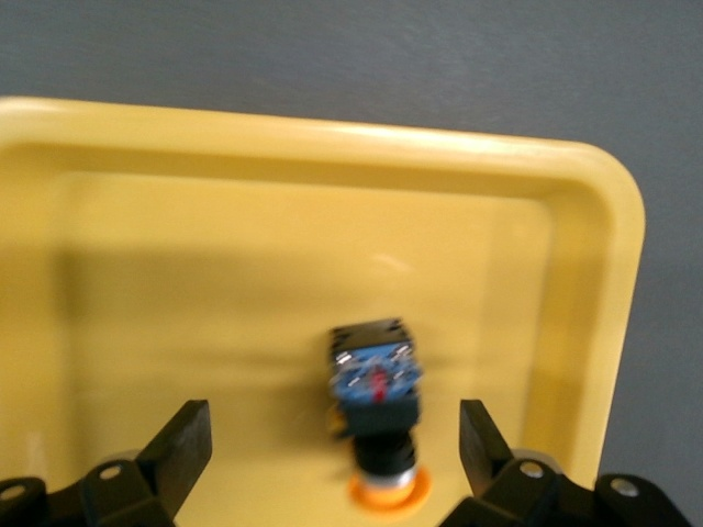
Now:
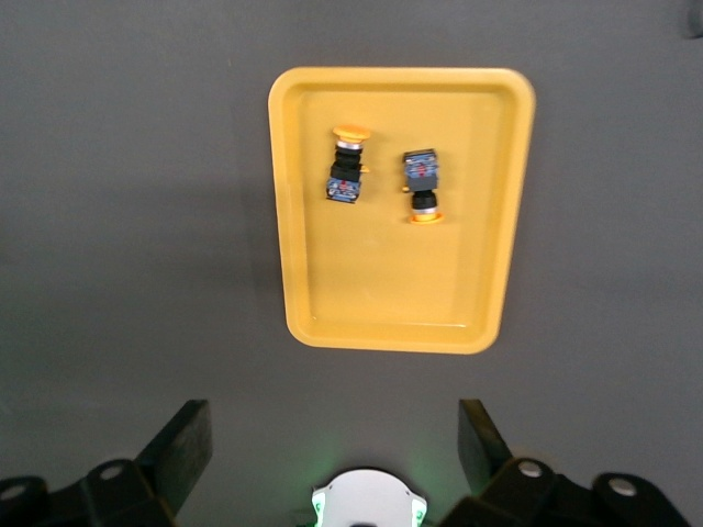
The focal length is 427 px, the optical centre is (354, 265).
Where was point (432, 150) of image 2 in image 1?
[399, 327]
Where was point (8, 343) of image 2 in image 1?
out of view
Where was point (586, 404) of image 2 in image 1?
out of view
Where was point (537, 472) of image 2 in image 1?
on the gripper
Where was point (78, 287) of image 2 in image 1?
out of view
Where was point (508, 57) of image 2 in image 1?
[564, 124]
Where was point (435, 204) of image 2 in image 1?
[412, 461]
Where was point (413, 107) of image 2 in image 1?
[354, 221]
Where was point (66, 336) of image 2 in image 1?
out of view
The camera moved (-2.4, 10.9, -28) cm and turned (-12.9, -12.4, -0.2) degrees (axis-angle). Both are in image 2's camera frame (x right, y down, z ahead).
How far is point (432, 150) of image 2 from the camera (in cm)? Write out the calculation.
In image 1: (399, 327)
Lens distortion: small
Corrected for the turn = (399, 327) rotated by (12.9, 12.4, 0.2) degrees = (496, 231)
Shift in y = 231 − 150 = 81 px
Pixels from centre = 231 − 265 = -34 px
Depth = (focal length × move down − pixels from centre × move ahead) ÷ shift = (427 × 10.9 − (-34) × (-28)) ÷ 81 = (4654.3 − 952) ÷ 81 = 3702.3 ÷ 81 = 45.7 cm
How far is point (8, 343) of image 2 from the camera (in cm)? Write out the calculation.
In image 1: out of view, so can't triangulate
Depth by eye ≈ 64.4 cm
